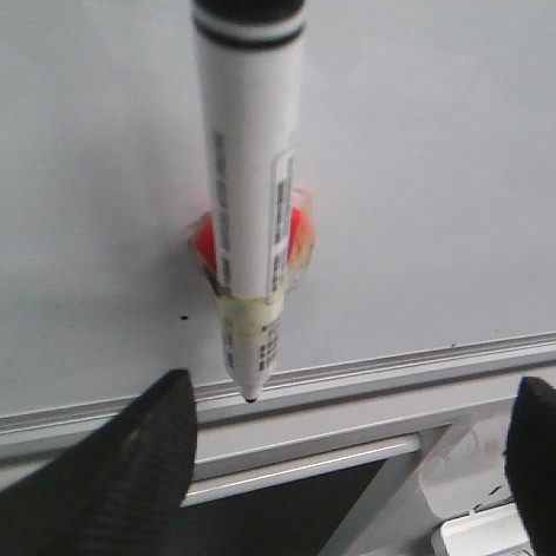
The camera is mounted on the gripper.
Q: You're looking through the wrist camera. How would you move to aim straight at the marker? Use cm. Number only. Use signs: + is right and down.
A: (-1.3, -7.2)
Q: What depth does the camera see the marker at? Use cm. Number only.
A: 7.2
